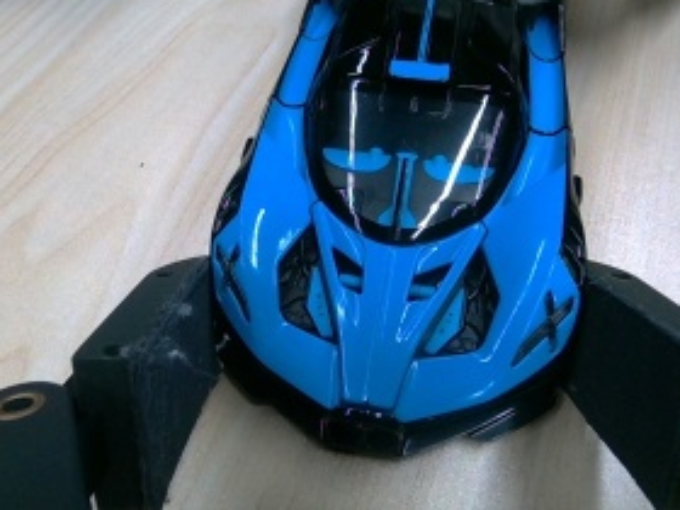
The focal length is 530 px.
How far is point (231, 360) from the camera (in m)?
0.087
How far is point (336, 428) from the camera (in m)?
0.078
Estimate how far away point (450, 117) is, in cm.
9.2
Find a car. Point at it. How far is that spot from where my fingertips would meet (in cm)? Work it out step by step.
Where the fingertips would meet: pixel (382, 292), depth ≈ 11.4 cm
Car: pixel (397, 251), depth ≈ 8.2 cm
Ahead = object depth - fingertip depth = 8.2 - 11.4 = -3.2 cm
Right of the fingertips ≈ 0.0 cm
Down from the fingertips ≈ -0.8 cm
Straight-line distance = √(ahead² + right² + down²) = √((-3.2)² + 0.0² + (-0.8)²) = 3.3 cm
